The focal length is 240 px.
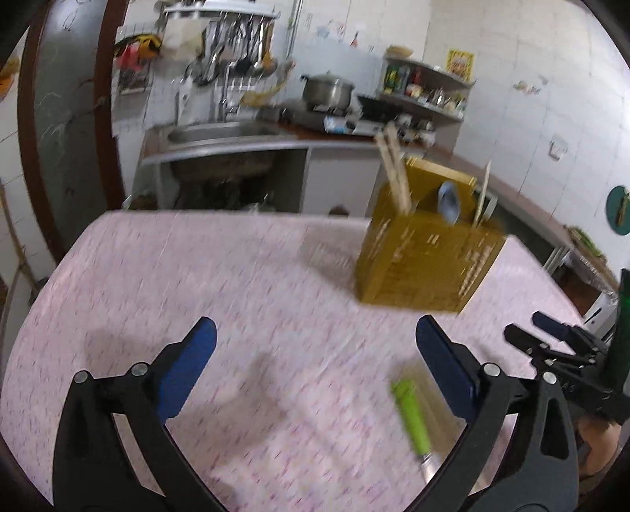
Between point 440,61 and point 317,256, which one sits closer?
point 317,256

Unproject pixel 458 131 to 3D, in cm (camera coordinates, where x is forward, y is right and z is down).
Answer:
(157.2, 118.8, -98.8)

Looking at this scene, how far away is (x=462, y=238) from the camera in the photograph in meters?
0.22

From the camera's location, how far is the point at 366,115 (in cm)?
128.9

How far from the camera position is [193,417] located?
0.481ft

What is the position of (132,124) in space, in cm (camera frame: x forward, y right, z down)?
(82.3, -90.1, -62.7)

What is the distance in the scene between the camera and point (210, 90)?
956mm

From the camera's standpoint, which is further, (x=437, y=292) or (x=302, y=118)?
(x=302, y=118)

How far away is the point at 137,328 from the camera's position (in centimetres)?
19.4

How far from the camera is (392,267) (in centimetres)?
24.6

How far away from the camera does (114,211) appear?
39.58 inches

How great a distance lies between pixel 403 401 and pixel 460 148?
2.08 m

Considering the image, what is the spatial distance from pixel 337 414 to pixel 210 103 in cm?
135.2

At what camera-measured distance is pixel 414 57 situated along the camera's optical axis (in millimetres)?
1486

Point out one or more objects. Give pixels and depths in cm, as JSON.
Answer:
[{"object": "green-handled utensil", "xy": [412, 414], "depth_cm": 17.2}]

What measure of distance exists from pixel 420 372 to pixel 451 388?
0.566 feet

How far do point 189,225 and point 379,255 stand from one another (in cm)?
28.8

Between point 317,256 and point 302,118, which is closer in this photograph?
point 317,256
